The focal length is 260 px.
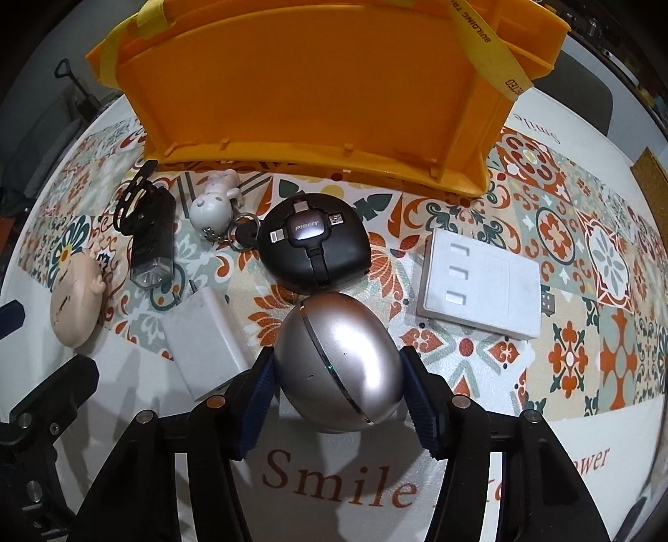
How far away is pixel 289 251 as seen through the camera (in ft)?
0.386

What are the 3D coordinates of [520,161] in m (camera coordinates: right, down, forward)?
(0.177, -0.122, 0.181)

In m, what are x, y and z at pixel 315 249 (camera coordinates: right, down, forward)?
(-0.010, -0.017, 0.117)

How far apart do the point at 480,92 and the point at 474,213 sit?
89mm

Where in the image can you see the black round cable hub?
(314, 249)

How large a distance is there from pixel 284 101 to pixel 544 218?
214 millimetres

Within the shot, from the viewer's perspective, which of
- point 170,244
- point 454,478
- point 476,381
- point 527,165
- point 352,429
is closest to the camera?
point 454,478

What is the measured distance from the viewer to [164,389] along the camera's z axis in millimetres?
117

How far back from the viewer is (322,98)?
0.117 metres

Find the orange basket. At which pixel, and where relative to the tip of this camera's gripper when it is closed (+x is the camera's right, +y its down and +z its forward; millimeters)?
(317, 91), offset (-12, -145, -17)

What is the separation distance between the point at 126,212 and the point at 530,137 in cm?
39.2

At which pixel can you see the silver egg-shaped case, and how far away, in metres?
(338, 361), 0.095 metres

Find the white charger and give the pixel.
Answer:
(207, 346)

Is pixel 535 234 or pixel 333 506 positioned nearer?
pixel 333 506

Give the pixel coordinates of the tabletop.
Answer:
[492,504]

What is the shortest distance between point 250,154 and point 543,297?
225mm

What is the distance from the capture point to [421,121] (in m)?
0.119

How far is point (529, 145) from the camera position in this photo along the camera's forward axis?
0.194 metres

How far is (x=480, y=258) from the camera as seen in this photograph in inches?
4.92

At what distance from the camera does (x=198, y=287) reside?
13.9 cm

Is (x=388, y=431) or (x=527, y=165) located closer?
(x=388, y=431)

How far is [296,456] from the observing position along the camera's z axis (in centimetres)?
10.7
